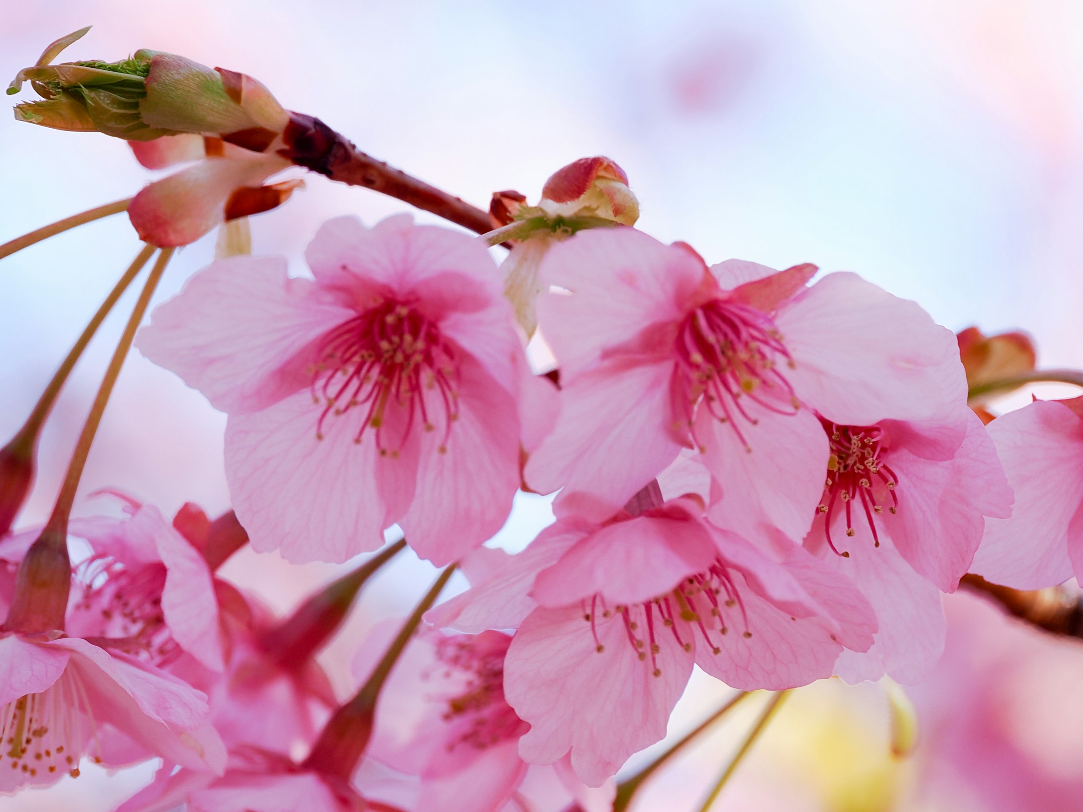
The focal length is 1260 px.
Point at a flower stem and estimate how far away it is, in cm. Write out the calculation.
Position in the image: (51, 543)
Edge pixels: (23, 632), (164, 249)
Apparent span = √((164 - 23)² + (632 - 249)²) = 408 px
Physical span ≈ 3.4 cm
Depth = focal length × physical span / apparent span = 1260 × 3.4 / 408 = 10.5 cm
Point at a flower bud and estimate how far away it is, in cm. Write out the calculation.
Position in the image: (148, 98)
Edge pixels: (11, 85), (285, 112)
Apparent span = √((285 - 11)² + (112 - 85)²) = 275 px
Physical span ≈ 2.0 cm
Depth = focal length × physical span / apparent span = 1260 × 2.0 / 275 = 9.2 cm
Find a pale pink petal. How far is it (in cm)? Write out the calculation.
Position in the image: (464, 471)
Edge pixels: (436, 563), (493, 380)
Apparent span = √((493 - 436)² + (563 - 380)²) = 192 px
Physical span ≈ 1.5 cm
Depth = focal length × physical span / apparent span = 1260 × 1.5 / 192 = 9.8 cm
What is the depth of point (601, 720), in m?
0.101
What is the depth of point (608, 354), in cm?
8.8
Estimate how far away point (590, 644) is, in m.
0.101
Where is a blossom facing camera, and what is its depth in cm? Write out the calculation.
Position in the image: (651, 623)
Edge pixels: (436, 623), (859, 592)
Apparent span = √((859 - 436)² + (623 - 592)²) = 424 px
Physical span ≈ 3.3 cm
Depth = focal length × physical span / apparent span = 1260 × 3.3 / 424 = 9.8 cm
